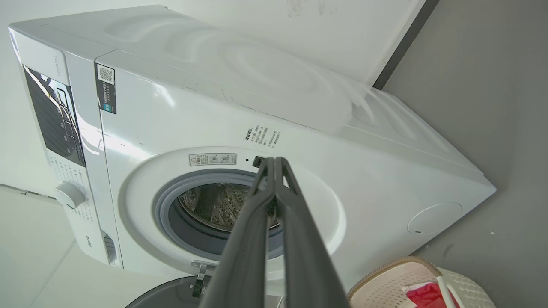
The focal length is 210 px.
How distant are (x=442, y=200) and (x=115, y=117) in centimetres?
60.0

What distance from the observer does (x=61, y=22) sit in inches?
11.76

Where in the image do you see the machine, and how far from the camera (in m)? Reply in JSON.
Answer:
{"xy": [214, 111], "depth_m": 0.293}

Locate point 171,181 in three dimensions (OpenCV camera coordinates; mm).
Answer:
(-193, 55, 400)

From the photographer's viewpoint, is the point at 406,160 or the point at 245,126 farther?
the point at 406,160

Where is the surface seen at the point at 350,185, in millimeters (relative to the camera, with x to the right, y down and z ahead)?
(140, 60, 382)

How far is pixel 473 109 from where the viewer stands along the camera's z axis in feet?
1.692

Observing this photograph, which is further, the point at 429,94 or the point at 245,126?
the point at 429,94

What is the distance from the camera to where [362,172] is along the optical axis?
1.193ft

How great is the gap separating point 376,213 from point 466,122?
0.357 m

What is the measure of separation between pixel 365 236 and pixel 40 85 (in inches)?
25.40

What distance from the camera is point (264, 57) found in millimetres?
574

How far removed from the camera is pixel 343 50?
0.841m

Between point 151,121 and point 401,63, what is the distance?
924 mm

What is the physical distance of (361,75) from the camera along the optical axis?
0.902 meters

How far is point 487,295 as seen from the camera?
1.230ft

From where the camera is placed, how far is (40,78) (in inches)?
10.81

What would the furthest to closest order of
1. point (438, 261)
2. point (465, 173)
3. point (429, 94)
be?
point (429, 94), point (438, 261), point (465, 173)
